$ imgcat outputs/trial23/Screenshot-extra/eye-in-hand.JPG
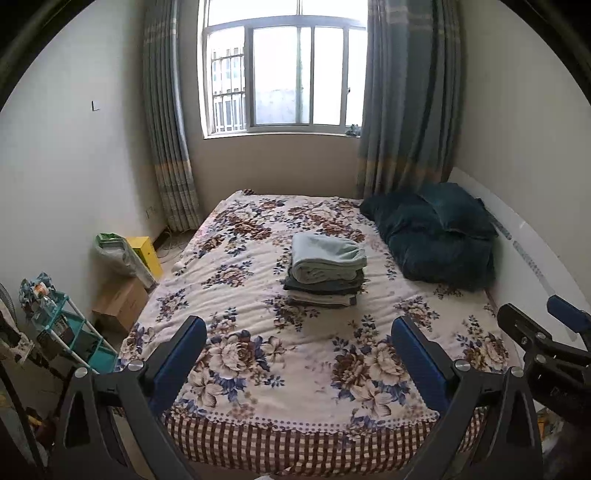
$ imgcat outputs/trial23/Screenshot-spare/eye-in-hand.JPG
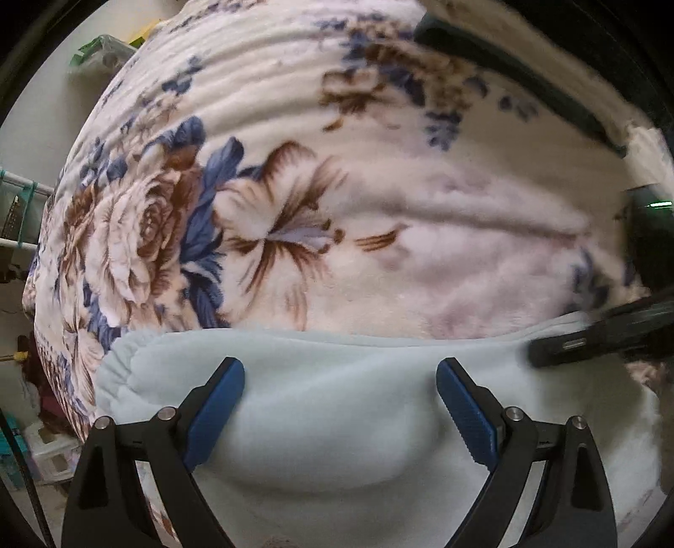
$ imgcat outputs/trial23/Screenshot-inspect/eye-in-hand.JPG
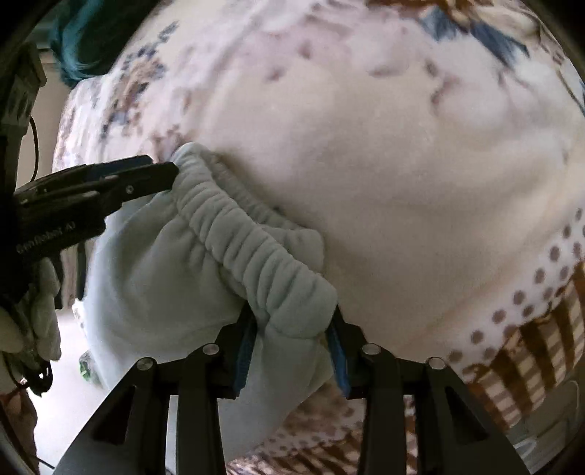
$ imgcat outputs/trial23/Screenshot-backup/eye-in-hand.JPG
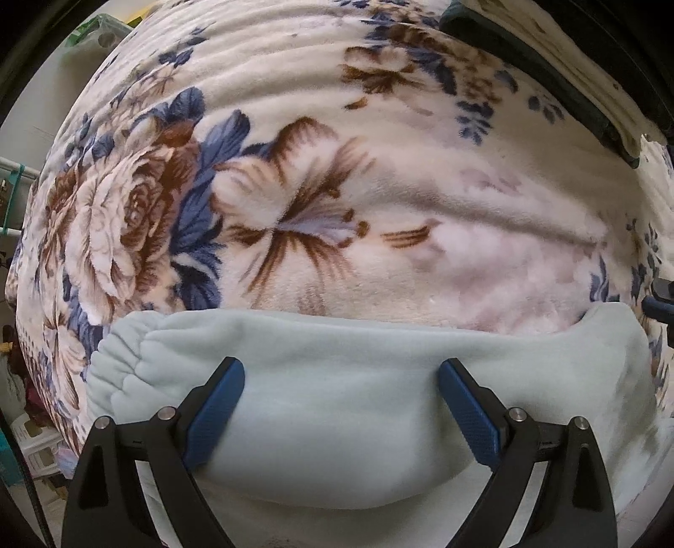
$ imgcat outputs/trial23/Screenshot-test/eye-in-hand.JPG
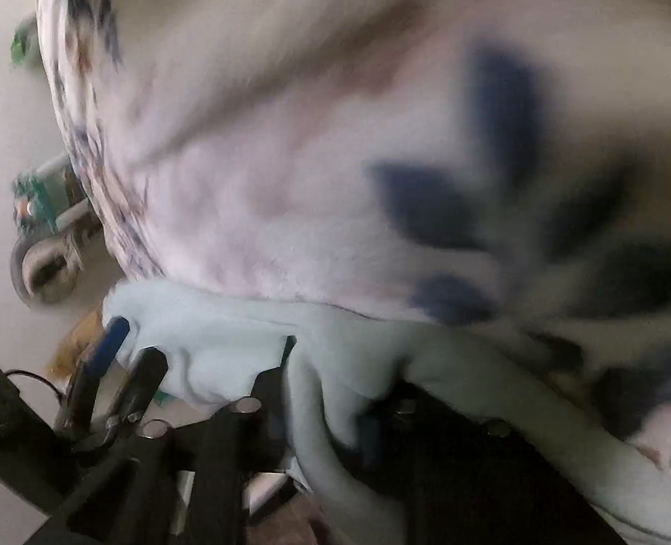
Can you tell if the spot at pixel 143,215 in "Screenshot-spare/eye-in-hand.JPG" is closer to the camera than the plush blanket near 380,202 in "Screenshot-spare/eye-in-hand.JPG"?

Nope

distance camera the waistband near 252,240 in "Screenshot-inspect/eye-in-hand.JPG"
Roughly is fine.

Maybe 0.1 meters.

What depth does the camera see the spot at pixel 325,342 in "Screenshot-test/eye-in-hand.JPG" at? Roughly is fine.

Approximately 0.1 meters.

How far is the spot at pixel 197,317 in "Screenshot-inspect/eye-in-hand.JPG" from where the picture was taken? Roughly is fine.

Roughly 0.1 meters from the viewpoint.

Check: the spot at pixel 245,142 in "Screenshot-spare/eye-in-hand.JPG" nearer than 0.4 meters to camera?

Yep

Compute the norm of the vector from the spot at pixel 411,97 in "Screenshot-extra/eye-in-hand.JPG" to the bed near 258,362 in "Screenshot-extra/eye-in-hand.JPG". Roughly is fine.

About 2.0 meters apart.

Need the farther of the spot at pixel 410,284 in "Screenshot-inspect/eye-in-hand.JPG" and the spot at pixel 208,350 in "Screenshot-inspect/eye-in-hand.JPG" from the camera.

The spot at pixel 410,284 in "Screenshot-inspect/eye-in-hand.JPG" lies farther out.

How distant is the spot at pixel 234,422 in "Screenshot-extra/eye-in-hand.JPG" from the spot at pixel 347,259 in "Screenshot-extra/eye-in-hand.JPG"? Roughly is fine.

That's roughly 0.7 meters.

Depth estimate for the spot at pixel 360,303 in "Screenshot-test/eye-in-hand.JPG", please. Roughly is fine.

Depth: 0.1 meters.

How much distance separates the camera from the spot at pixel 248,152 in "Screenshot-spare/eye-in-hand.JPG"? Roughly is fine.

About 0.2 meters.

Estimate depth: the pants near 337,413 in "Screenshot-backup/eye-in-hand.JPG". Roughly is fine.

0.1 meters or so.

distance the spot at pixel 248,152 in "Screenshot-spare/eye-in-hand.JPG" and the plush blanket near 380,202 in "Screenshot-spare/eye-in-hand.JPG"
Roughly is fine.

About 0.1 meters, straight-line.

